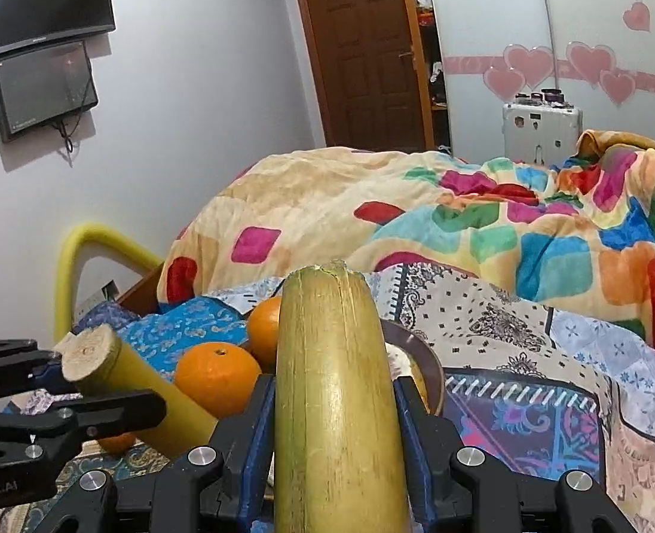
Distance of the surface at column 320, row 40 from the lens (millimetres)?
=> 2431
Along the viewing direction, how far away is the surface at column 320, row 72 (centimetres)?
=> 256.3
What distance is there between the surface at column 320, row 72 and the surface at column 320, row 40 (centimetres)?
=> 26.1
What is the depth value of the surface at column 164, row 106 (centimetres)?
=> 148.7
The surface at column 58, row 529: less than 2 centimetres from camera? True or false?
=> false
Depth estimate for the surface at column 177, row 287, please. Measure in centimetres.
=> 76.1
